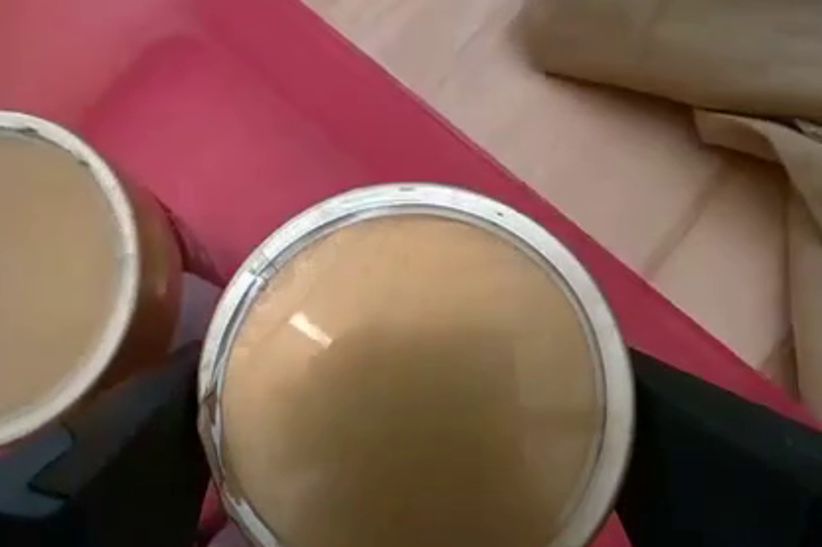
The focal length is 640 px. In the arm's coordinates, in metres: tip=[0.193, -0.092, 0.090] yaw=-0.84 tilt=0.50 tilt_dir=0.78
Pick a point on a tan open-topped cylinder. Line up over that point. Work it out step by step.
Tan open-topped cylinder: at (417, 374)
Spot straight below the gripper: (388, 370)
Offset right in the picture ≈ 0.003 m
Offset up in the picture ≈ 0.000 m
Picture right, in the arm's axes = (cos(yaw), sin(yaw)) = (cos(-0.84), sin(-0.84)) = (0.667, -0.745)
Picture up, in the arm's axes = (-sin(yaw), cos(yaw)) = (0.745, 0.667)
Move = offset right × picture right + offset up × picture up = 0.003 × (0.667, -0.745) + 0.000 × (0.745, 0.667) = (0.002, -0.002) m
Goal = tip + move = (0.193, -0.092) + (0.002, -0.002) = (0.195, -0.094) m
Length of the move = √(0.002² + (-0.002)²) = 0.003 m
Lined up before moving (within 0.02 m)? 0.003 < 0.02, so yes
